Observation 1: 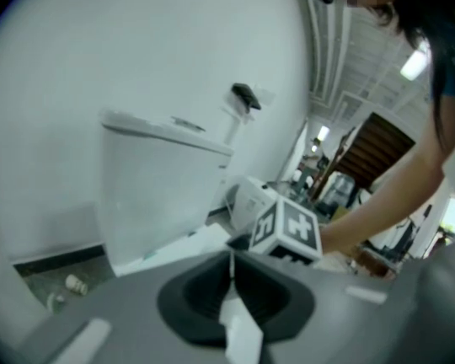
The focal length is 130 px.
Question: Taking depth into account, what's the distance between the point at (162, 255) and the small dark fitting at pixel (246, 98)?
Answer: 0.940 meters

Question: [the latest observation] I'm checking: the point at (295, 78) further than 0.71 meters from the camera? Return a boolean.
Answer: true

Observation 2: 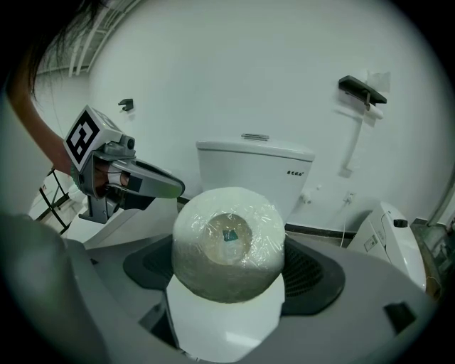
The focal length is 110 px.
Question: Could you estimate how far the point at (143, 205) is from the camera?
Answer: 0.156 meters

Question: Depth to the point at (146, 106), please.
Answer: 0.678 meters

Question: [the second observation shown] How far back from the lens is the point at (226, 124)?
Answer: 0.590 meters

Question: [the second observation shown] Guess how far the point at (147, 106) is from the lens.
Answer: 0.674 meters

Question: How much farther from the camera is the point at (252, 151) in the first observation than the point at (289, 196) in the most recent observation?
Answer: 1.024 meters

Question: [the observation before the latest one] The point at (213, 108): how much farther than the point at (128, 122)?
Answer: 0.531 meters

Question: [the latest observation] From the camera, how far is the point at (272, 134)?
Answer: 0.538 meters

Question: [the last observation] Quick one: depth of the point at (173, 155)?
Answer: 0.838 meters

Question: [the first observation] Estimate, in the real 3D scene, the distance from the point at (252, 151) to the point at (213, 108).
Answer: 0.763 meters

